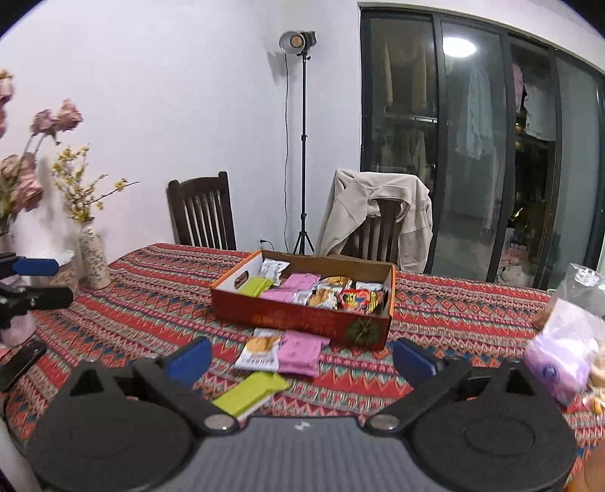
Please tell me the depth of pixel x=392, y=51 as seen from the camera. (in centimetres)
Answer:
158.1
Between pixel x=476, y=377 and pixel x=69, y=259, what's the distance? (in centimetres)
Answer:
78.3
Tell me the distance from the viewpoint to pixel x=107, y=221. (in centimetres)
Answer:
73.7
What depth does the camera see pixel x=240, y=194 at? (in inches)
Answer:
57.7
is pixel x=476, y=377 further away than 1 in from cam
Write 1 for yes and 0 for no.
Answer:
1
